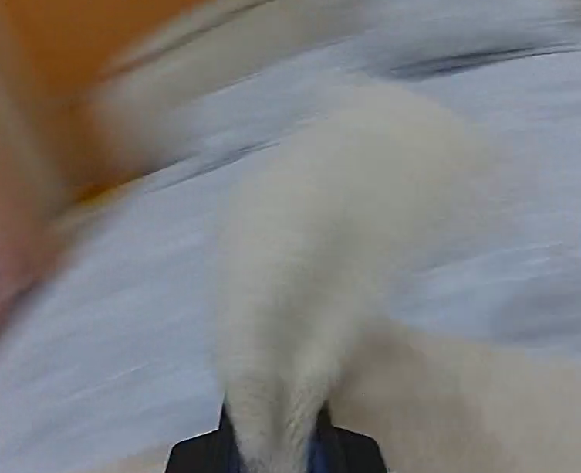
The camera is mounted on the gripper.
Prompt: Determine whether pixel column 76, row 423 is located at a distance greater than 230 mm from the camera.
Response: Yes.

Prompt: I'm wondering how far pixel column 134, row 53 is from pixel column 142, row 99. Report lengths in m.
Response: Approximately 0.164 m.

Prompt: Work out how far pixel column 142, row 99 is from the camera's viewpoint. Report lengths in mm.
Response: Approximately 1464 mm.

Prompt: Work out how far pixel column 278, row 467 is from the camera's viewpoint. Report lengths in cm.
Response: Approximately 9.0 cm.

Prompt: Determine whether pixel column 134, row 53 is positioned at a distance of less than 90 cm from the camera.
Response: No.

